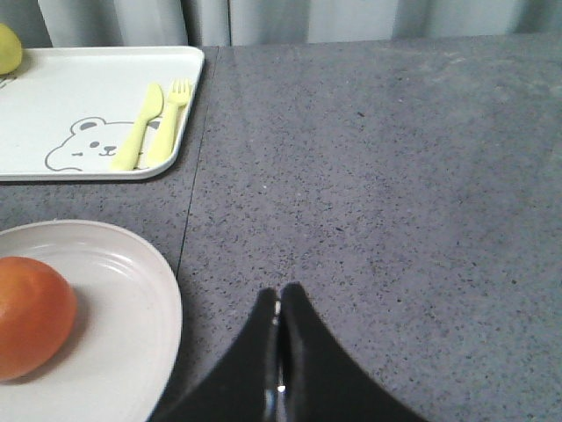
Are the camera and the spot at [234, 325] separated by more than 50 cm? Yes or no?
no
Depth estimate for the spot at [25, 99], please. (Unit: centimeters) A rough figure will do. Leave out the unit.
49
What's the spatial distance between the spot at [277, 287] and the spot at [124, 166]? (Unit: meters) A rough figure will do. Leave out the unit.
0.19
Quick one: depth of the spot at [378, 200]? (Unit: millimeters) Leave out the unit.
368
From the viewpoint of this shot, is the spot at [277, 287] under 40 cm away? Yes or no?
yes
